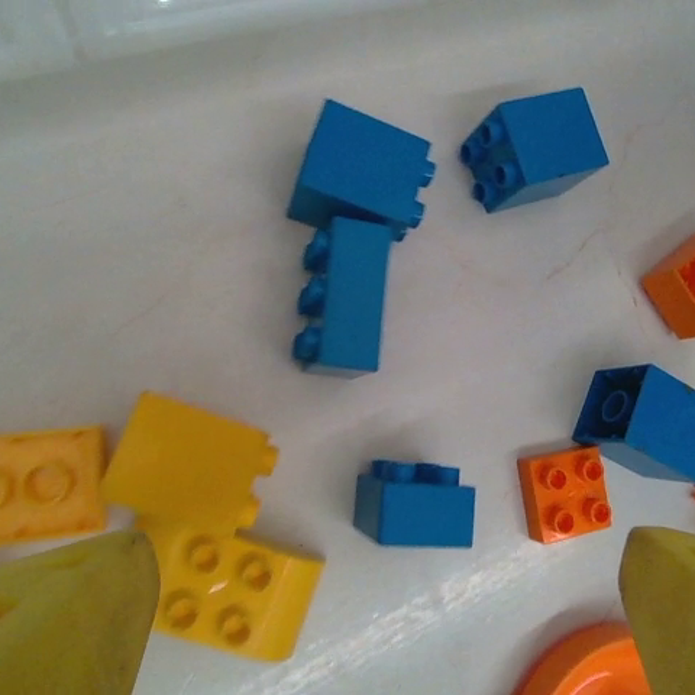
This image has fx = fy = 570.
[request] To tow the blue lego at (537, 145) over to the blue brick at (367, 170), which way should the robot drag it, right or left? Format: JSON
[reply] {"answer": "left"}
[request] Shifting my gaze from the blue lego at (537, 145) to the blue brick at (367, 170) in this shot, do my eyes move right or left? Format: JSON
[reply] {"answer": "left"}
